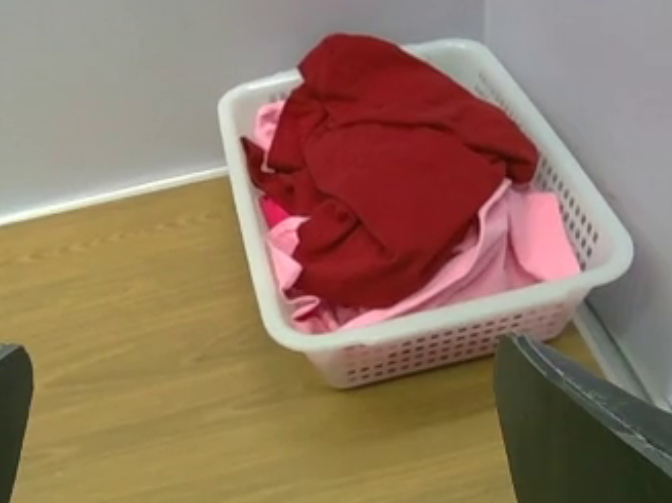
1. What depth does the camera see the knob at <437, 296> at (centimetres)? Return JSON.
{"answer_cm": null}
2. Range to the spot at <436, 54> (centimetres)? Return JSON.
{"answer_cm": 79}
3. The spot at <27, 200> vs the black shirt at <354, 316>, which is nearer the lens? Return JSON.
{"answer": null}
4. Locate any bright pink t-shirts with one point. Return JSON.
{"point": [510, 249]}
